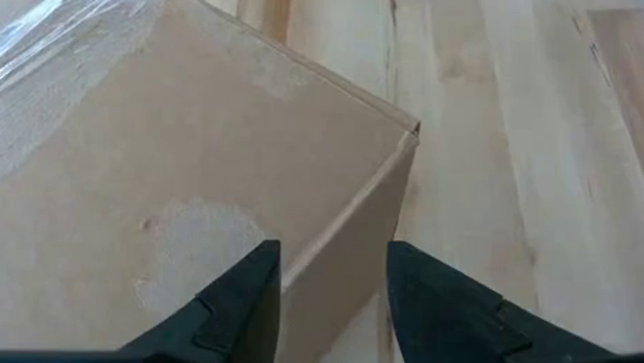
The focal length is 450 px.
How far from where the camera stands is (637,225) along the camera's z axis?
0.314 metres

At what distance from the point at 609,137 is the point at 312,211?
29.8 centimetres

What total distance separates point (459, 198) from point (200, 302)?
0.924ft

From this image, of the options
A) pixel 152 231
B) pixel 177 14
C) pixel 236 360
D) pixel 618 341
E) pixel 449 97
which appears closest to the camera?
pixel 236 360

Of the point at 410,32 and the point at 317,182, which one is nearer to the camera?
the point at 317,182

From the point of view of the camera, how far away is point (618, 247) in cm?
30.6

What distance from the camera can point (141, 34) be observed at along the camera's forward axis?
187 mm

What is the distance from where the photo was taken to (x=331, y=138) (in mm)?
160

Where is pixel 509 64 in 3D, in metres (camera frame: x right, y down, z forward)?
(0.156, -0.097, 0.388)

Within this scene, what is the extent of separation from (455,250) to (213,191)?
0.208 metres

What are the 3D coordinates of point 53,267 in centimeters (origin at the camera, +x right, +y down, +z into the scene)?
(-8.4, 2.7, 13.5)

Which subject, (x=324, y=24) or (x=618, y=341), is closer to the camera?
(x=618, y=341)

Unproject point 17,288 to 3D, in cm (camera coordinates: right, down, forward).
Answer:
(-9.4, 3.3, 13.1)

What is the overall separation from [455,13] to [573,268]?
0.806ft

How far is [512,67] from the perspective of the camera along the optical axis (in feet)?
1.266

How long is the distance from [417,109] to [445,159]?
50 mm

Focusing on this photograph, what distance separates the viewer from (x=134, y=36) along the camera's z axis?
18.6 cm

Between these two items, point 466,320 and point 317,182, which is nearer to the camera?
point 466,320

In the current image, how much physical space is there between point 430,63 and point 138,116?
289 mm

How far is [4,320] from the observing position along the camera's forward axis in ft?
0.414

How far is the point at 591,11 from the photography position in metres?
0.416

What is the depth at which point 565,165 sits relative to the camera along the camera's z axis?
0.338 m

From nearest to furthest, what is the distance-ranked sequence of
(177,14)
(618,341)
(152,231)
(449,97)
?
(152,231), (177,14), (618,341), (449,97)
